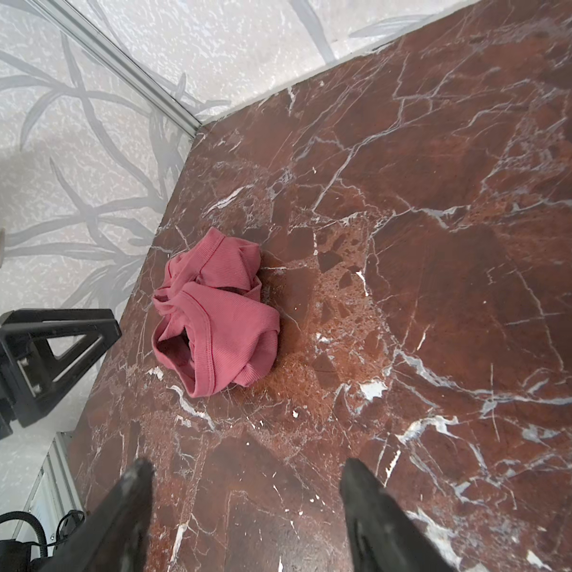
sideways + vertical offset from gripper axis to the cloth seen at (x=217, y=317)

Left 0.9in, then down 3.8in.

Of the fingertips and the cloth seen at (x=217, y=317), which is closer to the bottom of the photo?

The fingertips.

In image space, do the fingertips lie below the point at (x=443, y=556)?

No.

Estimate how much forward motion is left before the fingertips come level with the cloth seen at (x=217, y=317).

Approximately 9.4in.

